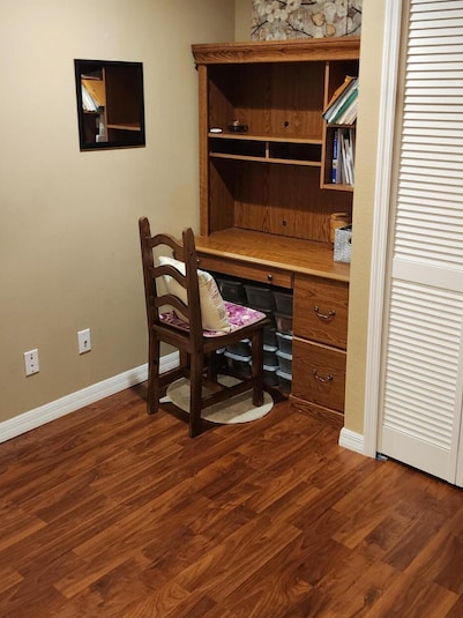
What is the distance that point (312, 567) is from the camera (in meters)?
2.27

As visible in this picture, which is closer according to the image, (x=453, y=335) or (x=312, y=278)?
(x=453, y=335)

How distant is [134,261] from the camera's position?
11.4 feet

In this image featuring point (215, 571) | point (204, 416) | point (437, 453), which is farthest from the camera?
point (204, 416)

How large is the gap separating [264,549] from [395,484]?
678 millimetres

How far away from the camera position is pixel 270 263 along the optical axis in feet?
10.4

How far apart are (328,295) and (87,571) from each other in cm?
151

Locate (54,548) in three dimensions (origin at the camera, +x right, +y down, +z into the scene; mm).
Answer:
(-629, 851, 2393)

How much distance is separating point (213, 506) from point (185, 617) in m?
0.55

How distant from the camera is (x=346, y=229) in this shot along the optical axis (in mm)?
3120

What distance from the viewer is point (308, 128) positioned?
11.5 ft

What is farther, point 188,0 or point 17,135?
point 188,0

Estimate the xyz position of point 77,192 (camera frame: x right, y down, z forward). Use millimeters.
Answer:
(-733, -559, 3129)

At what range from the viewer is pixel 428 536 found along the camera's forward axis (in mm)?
2414

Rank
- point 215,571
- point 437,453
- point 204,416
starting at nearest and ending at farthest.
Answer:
point 215,571
point 437,453
point 204,416

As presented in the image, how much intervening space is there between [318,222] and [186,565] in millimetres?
1970

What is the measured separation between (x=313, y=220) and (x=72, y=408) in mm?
1619

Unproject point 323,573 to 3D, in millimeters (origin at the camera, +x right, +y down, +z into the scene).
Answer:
(315, 895, 2246)

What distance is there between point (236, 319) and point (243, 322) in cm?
4

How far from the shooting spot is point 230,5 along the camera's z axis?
3.69 m

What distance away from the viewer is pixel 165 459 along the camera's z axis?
2.92 m

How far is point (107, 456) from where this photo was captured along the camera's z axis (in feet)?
9.67

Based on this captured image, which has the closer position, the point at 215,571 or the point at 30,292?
the point at 215,571
